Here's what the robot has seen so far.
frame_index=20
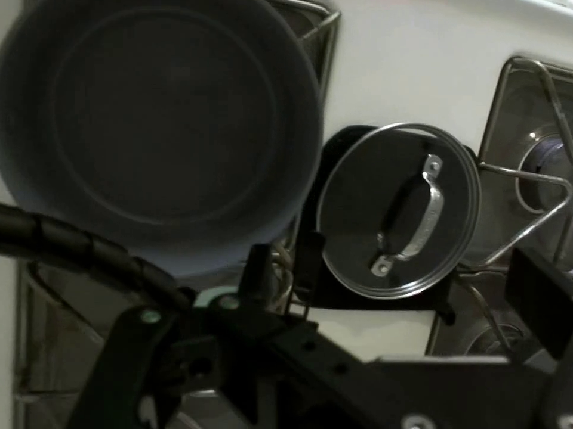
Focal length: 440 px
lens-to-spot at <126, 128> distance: 12in
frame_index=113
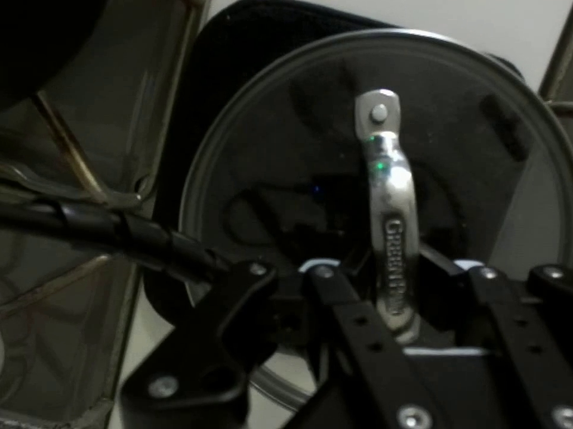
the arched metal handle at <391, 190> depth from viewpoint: 6in
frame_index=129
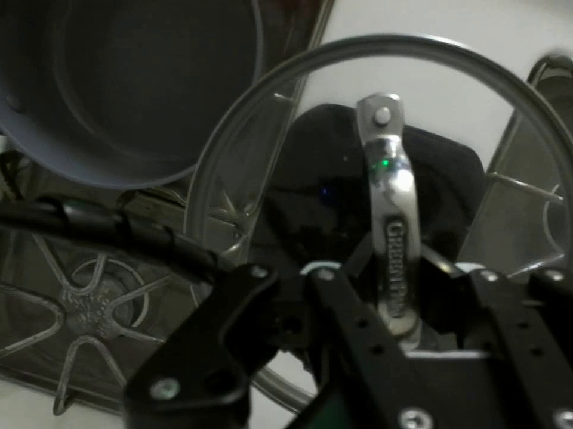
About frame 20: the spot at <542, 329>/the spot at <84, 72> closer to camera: the spot at <542, 329>
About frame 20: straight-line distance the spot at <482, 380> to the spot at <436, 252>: 14in
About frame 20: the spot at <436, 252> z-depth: 17in
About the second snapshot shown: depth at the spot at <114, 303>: 10in
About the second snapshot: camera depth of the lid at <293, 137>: 7in
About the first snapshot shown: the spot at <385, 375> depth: 3in
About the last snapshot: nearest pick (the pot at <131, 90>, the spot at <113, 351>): the pot at <131, 90>
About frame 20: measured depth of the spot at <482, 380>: 3in
